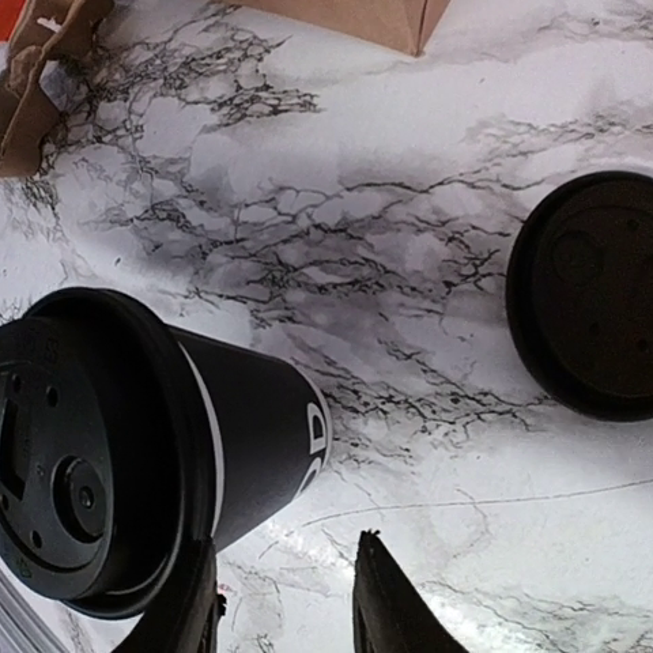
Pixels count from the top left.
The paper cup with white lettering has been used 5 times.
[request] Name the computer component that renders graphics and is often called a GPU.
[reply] Graphics processing unit
[request] Quick check: fingertips to the spot at (x=618, y=313), along the approach axis, how far?
[reply] 0.050 m
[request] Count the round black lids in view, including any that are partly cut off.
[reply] There are two round black lids in view.
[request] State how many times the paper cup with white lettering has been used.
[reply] 5 times
[request] Give the two-axis move, ignoring depth, that centers the gripper on the spot at (x=618, y=313).
[reply] right by 0.107 m, then up by 0.036 m
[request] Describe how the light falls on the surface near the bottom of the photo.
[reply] Bright light reflects off the surface there, leaving a pale glare.
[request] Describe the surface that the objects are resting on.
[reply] They are on a white surface with dark grey marble-like veining.
